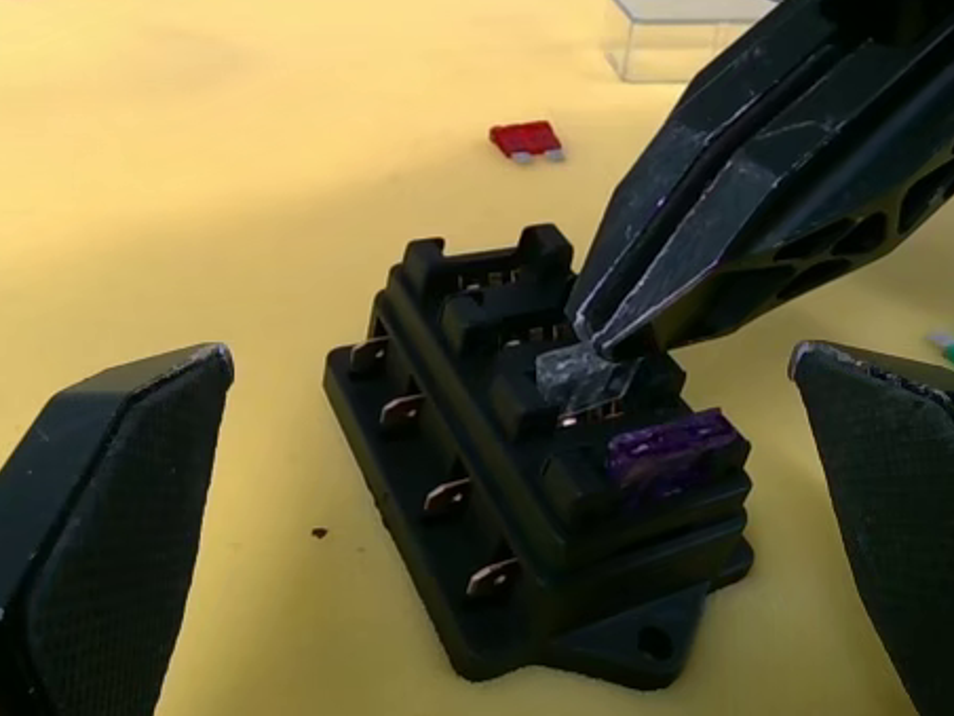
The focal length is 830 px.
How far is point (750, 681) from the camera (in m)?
0.112
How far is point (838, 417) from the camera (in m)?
0.093
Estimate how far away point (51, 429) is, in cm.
7.2
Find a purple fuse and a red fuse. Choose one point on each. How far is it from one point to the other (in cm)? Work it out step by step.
Purple fuse: pixel (655, 463), depth: about 10.6 cm
Red fuse: pixel (518, 142), depth: about 25.4 cm
Gap in the image plane: about 6.9 cm
Depth gap = 25.4 - 10.6 = 14.8 cm
Distance = sqrt(gap in the image plane^2 + depth gap^2) = sqrt(6.9^2 + 14.8^2) = 16.3 cm
